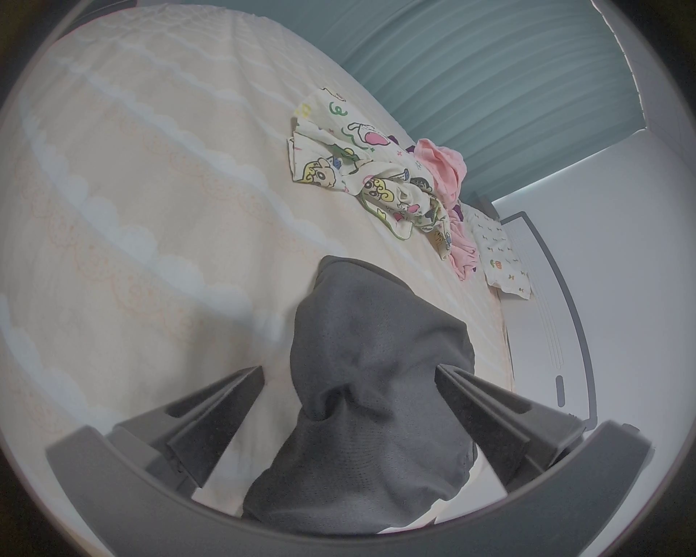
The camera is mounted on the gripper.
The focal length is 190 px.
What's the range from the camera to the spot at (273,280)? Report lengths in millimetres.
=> I'd estimate 109 millimeters.
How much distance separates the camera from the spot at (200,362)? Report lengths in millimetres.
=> I'd say 69 millimeters.
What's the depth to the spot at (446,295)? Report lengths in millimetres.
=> It's about 313 millimeters away.
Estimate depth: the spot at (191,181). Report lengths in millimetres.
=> Roughly 85 millimeters from the viewpoint.
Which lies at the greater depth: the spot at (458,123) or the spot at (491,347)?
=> The spot at (458,123) is further away.
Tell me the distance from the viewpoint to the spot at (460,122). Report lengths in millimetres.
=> Its depth is about 976 millimeters.
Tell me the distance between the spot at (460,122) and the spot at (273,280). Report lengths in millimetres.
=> Close to 1656 millimeters.
